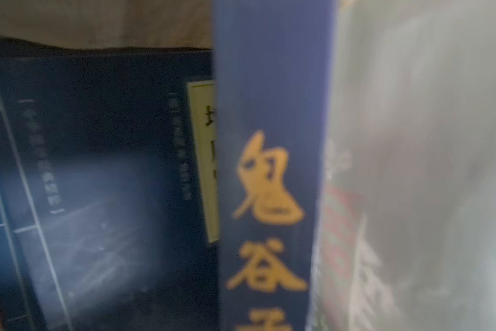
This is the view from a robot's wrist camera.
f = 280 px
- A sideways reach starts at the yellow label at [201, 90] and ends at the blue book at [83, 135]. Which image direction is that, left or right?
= left
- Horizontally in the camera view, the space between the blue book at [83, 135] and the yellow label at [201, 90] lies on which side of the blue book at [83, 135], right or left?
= right
